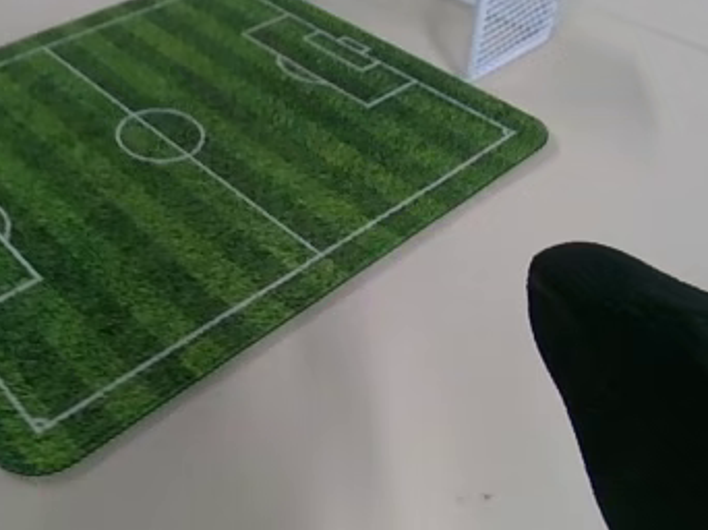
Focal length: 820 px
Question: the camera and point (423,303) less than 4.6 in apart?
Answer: no

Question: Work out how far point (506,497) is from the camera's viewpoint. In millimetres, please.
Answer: Point (506,497) lies at roughly 217 mm from the camera.

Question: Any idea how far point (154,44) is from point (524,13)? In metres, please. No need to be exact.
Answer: A straight line from point (154,44) to point (524,13) would be 0.16 m long.

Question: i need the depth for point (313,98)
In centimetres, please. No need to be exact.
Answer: Relative to the camera, point (313,98) sits at a depth of 34 cm.

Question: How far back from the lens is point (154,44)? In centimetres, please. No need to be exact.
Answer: From the viewpoint of this photo, point (154,44) is 36 cm away.

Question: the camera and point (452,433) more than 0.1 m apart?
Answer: yes

